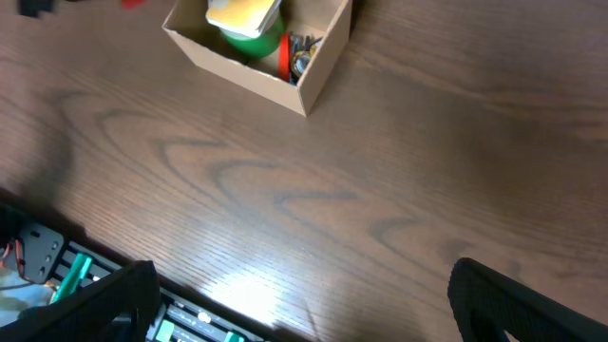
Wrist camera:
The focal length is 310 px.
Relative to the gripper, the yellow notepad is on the left.
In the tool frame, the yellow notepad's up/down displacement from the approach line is 3.4 inches up.
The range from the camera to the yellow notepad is 14.0 inches.
